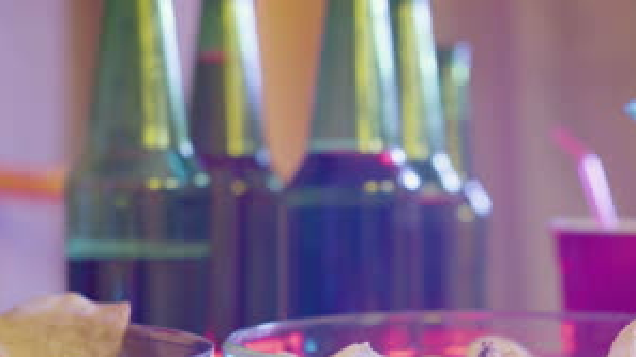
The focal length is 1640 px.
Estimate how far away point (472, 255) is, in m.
0.808
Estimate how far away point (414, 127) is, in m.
0.791
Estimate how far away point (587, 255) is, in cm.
65.8
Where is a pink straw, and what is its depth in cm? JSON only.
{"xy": [589, 176], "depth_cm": 69.5}
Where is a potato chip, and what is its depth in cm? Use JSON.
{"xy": [52, 334], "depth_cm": 52.5}
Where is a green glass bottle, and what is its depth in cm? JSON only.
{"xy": [463, 148], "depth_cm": 89.9}
